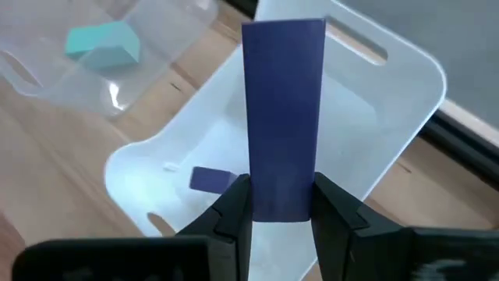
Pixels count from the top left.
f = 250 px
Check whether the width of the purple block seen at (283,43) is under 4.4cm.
yes
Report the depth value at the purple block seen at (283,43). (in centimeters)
roughly 7.3cm
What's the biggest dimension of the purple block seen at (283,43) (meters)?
roughly 0.069m
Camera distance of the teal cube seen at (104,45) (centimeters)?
roughly 19.4cm
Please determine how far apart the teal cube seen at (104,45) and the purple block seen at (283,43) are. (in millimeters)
roughly 180mm
